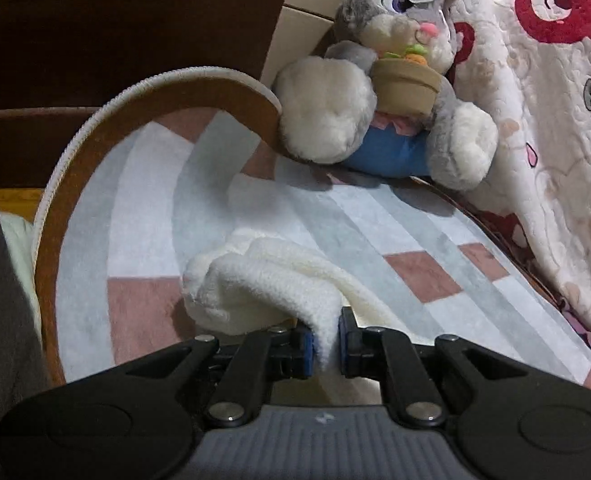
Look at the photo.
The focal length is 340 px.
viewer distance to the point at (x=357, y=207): 0.395 meters
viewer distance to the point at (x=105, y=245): 0.214 meters
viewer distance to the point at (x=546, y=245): 0.379 meters
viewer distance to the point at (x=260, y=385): 0.073 meters
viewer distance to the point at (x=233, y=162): 0.313 meters
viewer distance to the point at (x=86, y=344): 0.161 meters
